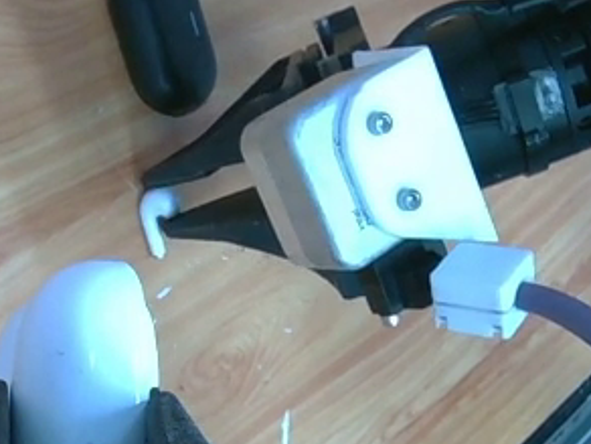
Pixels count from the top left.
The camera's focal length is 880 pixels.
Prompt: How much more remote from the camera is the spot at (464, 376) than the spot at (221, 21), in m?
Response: 0.131

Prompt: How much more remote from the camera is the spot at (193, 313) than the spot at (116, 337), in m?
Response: 0.262

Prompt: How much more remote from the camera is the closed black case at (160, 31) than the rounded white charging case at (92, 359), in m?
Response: 0.230

